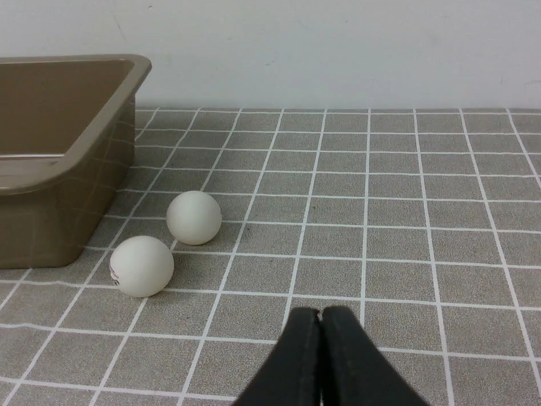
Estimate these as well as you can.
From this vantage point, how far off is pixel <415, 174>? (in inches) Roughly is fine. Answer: 18 inches
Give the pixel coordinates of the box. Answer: <13, 225>
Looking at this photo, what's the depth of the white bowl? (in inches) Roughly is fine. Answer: not in this picture
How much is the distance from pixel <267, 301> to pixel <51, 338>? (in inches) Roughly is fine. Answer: 5 inches
